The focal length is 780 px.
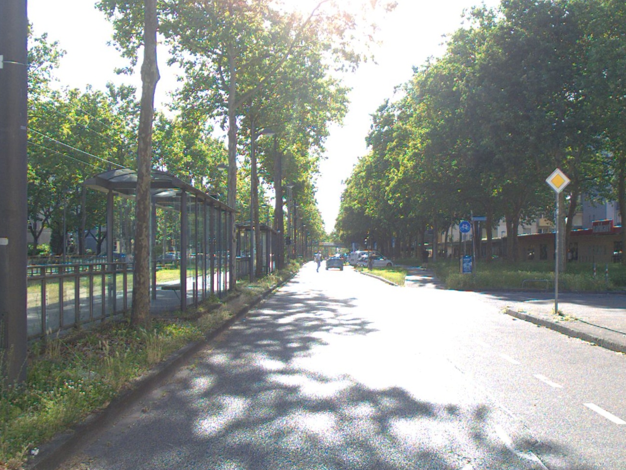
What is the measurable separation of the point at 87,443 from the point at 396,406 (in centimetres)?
323

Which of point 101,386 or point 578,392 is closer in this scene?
point 101,386

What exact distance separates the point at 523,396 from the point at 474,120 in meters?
35.3

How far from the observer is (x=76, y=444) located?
5.88m

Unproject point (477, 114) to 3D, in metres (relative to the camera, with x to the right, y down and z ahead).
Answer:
(8.82, -6.12, 41.75)

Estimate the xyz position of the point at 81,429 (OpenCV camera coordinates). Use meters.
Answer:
(-1.85, 1.49, 6.31)

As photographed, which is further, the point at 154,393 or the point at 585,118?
the point at 585,118

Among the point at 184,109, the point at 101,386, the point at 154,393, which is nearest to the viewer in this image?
the point at 101,386

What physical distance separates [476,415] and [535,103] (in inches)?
1545

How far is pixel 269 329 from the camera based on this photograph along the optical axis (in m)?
15.9

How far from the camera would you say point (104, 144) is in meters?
51.0

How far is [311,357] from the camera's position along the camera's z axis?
38.4 feet

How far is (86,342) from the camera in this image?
1069 cm

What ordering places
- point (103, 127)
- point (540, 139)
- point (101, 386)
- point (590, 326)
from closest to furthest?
point (101, 386)
point (590, 326)
point (540, 139)
point (103, 127)

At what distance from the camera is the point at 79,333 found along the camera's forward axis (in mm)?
11177

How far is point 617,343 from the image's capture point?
42.2ft

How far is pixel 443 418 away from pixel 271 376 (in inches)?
123

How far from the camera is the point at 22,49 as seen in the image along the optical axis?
23.3ft

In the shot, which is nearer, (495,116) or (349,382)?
(349,382)

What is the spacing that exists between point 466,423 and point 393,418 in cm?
69

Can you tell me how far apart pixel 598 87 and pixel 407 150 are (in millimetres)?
29304

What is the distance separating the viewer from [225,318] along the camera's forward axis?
54.0ft

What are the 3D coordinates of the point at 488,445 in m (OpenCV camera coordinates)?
(1.44, 1.65, 6.38)
